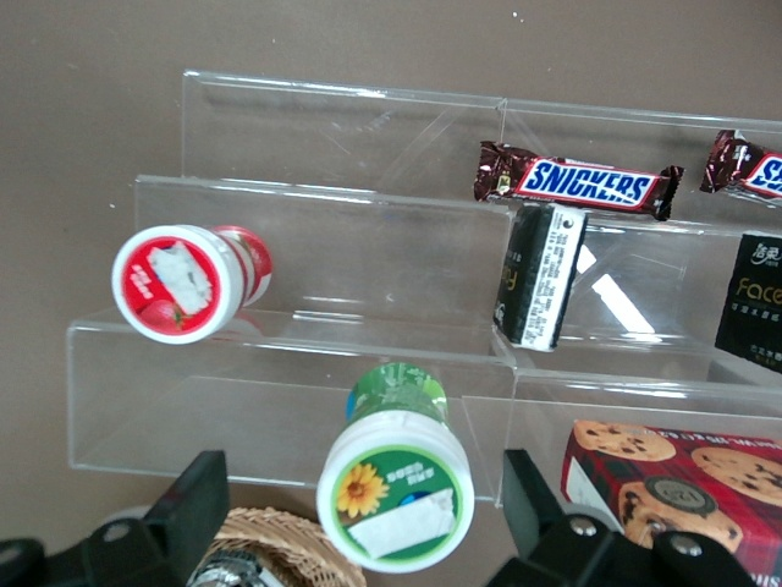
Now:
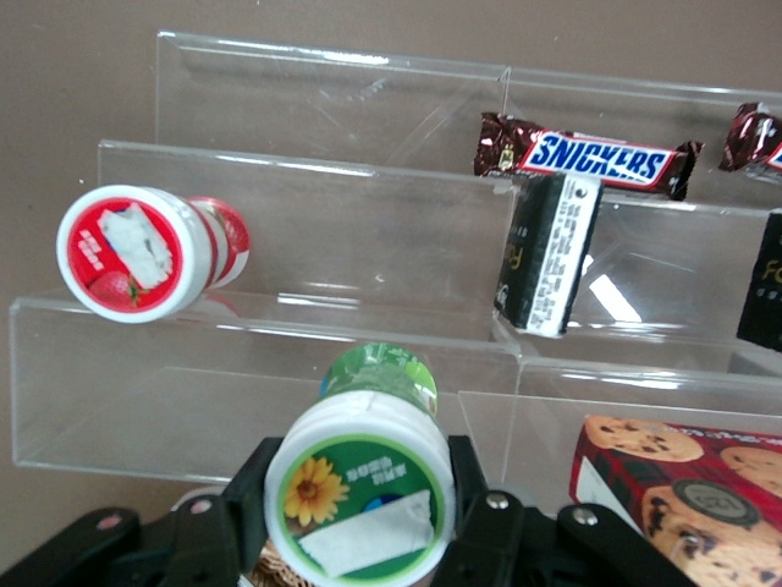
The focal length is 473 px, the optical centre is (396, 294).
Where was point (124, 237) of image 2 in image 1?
[170, 271]
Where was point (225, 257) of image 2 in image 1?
[252, 281]
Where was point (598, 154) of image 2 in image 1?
[588, 179]
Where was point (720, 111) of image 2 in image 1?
[702, 134]
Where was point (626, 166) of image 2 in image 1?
[614, 189]
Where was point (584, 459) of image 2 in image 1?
[573, 459]
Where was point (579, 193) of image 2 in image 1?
[566, 224]
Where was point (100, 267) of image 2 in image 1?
[150, 296]
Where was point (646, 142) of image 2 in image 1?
[633, 167]
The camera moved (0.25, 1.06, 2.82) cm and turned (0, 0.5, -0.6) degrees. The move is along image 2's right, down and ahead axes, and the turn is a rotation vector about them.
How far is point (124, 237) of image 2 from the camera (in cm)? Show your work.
Same point in image 1: (170, 271)
Lens distortion: small
Without the rotation = (170, 271) rotated by (0, -0.5, 0.6) degrees = (165, 269)
Shift in x = 165 − 124 = 41 px
Pixels from centre = 165 − 396 = -231 px
Depth = (focal length × move right − pixels from centre × move ahead) / shift = (473 × 0.25 − (-231) × 2.82) / 41 = (118.25 − (-651.42)) / 41 = 769.67 / 41 = 18.8 cm
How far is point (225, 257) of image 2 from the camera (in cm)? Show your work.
Same point in image 1: (252, 281)
Lens distortion: small
Without the rotation = (252, 281) rotated by (0, -0.5, 0.6) degrees = (248, 279)
Shift in x = 248 − 225 = 23 px
Pixels from centre = 248 − 396 = -148 px
Depth = (focal length × move right − pixels from centre × move ahead) / shift = (473 × 0.25 − (-148) × 2.82) / 23 = (118.25 − (-417.36)) / 23 = 535.61 / 23 = 23.3 cm
